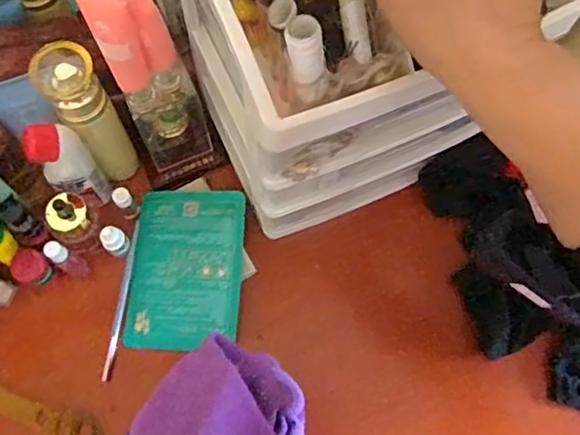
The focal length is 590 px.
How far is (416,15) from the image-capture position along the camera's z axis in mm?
292

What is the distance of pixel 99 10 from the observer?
1.174 feet

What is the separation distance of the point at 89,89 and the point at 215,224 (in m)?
0.161

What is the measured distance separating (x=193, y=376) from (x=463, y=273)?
13.16 inches

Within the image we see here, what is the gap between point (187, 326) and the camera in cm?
52.5

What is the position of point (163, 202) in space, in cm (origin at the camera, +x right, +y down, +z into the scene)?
(-12.0, -1.4, 55.7)

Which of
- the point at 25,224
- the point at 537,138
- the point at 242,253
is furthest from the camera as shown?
the point at 242,253

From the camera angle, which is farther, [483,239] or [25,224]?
[483,239]

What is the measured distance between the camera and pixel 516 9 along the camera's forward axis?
0.279m

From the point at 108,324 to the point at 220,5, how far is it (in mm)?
323

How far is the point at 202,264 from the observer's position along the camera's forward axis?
0.532 meters

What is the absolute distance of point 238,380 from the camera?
31.2cm

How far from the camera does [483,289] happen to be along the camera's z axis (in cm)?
56.2

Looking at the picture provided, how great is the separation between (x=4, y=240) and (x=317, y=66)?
12.92 inches

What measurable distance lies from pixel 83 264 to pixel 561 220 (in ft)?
1.357

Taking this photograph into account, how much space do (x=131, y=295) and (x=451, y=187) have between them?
0.315 meters

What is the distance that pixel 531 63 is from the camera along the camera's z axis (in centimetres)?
28.5

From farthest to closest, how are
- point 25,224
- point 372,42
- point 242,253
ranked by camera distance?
1. point 242,253
2. point 25,224
3. point 372,42

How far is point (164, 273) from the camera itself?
0.538 metres

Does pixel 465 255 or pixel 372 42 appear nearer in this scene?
pixel 372 42

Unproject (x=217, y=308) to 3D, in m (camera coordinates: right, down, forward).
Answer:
(-0.065, 0.081, 0.523)

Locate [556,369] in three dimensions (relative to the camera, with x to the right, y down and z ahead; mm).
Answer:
(239, 137, 533)
